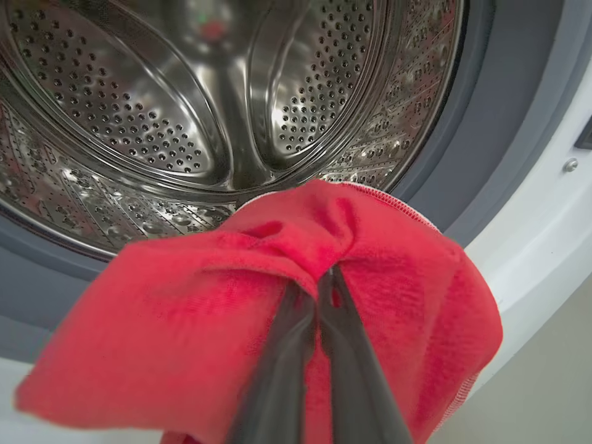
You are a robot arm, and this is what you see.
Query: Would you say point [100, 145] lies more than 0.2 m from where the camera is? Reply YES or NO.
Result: YES
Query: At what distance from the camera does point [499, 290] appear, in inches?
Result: 8.5 in
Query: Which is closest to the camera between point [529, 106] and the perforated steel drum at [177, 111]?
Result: Point [529, 106]
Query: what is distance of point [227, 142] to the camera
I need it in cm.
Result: 45.0 cm
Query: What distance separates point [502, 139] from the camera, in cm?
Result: 14.5 cm
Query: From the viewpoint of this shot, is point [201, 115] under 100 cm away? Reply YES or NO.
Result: YES
